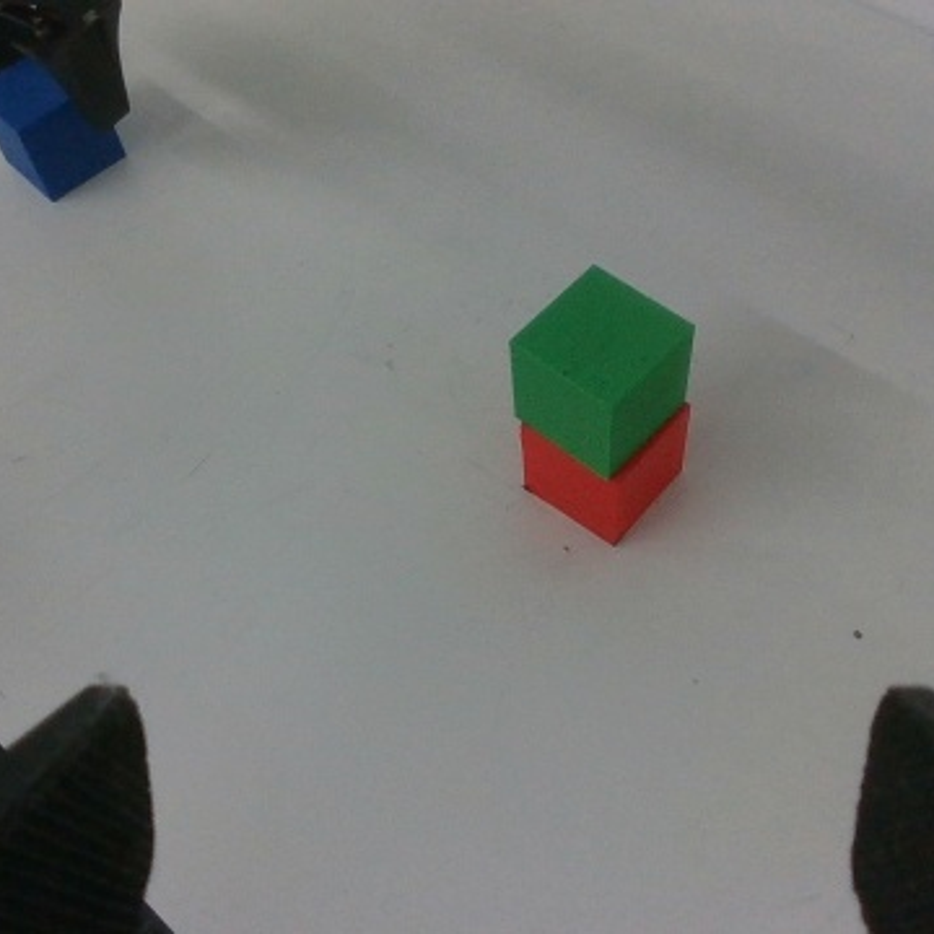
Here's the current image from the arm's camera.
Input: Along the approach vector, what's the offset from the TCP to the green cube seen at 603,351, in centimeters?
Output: About 32.0 cm.
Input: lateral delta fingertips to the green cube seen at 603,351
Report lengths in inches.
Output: 2.1 in to the right.
